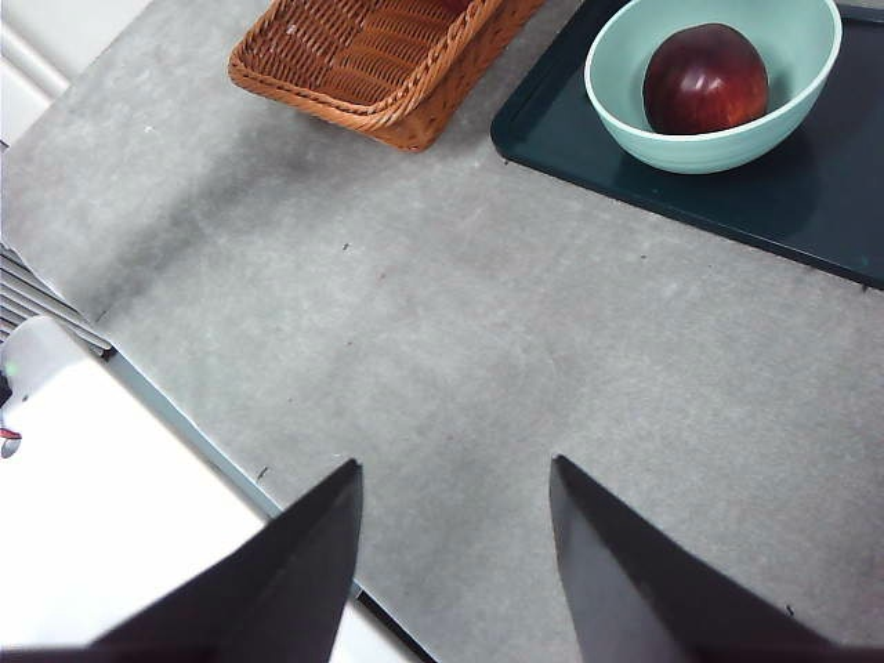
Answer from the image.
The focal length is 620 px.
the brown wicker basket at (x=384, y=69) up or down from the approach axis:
up
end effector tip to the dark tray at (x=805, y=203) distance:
27.8cm
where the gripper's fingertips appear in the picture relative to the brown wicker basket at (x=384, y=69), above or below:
below
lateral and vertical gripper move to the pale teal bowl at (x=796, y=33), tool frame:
17.7cm right / 9.8cm up
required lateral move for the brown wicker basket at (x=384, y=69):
left
